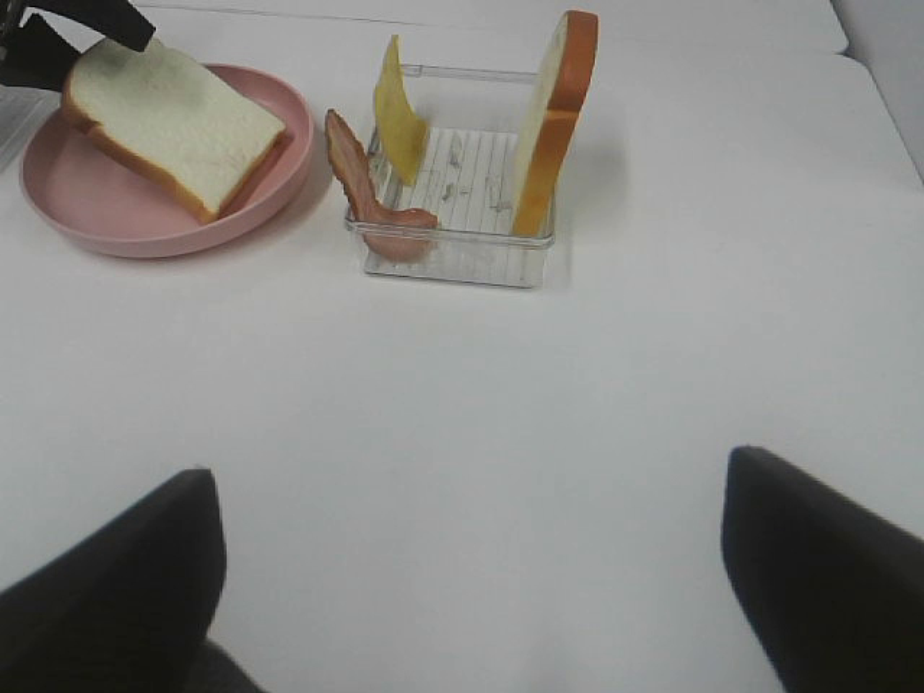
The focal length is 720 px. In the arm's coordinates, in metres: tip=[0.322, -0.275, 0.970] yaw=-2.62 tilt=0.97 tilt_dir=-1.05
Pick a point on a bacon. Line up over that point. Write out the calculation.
Bacon: at (348, 159)
Going straight down, the gripper lands: below the picture
Offset right in the picture: about -0.064 m
Offset up in the picture: about 0.295 m
Picture right, in the arm's axes = (cos(yaw), sin(yaw)) = (cos(-2.62), sin(-2.62)) = (-0.867, -0.498)
Picture up, in the arm's axes = (-sin(yaw), cos(yaw)) = (0.498, -0.867)
Move = offset right * picture right + offset up * picture up = -0.064 * (-0.867, -0.498) + 0.295 * (0.498, -0.867) = (0.202, -0.224) m
New position = tip + move = (0.322, -0.275) + (0.202, -0.224) = (0.524, -0.499) m
Length of the move = sqrt(0.202^2 + (-0.224)^2) = 0.302 m
Lined up already (within 0.02 m)? 0.302 >= 0.02, so no
